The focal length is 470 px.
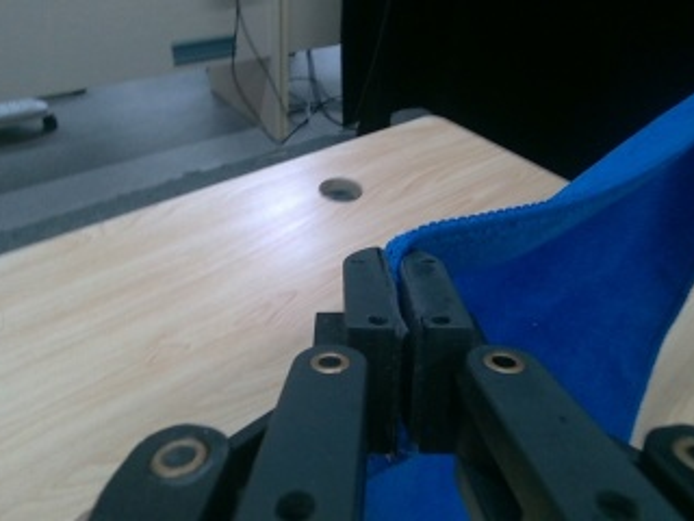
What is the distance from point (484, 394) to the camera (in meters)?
0.06

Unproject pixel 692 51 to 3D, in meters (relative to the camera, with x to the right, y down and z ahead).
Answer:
(0.672, -0.407, 0.916)

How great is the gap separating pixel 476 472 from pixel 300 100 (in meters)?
2.10

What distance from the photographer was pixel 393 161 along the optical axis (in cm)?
59.0

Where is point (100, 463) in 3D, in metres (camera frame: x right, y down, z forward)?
(-0.151, 0.124, 0.285)

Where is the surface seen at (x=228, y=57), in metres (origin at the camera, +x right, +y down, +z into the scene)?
(-0.390, -0.669, 1.542)

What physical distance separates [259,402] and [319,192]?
269 millimetres

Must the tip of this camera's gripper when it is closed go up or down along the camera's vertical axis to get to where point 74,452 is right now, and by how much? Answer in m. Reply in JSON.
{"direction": "down", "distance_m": 0.112}

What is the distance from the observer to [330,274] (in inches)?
16.83

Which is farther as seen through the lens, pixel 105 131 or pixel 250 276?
pixel 105 131

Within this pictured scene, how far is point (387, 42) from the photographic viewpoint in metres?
1.51

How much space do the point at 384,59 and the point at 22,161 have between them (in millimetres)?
1254

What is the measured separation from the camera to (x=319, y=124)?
1.92 m

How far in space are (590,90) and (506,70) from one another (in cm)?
25.3

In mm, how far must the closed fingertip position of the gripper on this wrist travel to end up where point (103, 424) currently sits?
272

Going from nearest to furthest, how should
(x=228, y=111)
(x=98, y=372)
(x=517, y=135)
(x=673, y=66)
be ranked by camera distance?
(x=98, y=372), (x=673, y=66), (x=517, y=135), (x=228, y=111)

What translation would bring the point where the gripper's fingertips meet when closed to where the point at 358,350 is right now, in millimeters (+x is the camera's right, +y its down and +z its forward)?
(-6, 8, -33)

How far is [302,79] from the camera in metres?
2.13

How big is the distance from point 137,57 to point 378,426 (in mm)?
1555

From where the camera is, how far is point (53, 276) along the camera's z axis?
1.303 ft

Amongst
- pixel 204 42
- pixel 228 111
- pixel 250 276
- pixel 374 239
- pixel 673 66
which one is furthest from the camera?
pixel 228 111

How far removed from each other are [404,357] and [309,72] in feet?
7.40

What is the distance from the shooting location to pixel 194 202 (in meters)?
0.49

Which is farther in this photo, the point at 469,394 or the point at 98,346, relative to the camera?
the point at 98,346

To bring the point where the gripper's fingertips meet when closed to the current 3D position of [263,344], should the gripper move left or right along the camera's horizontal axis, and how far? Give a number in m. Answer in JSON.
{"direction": "left", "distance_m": 0.073}

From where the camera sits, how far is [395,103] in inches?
65.34

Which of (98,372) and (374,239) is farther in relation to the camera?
(374,239)
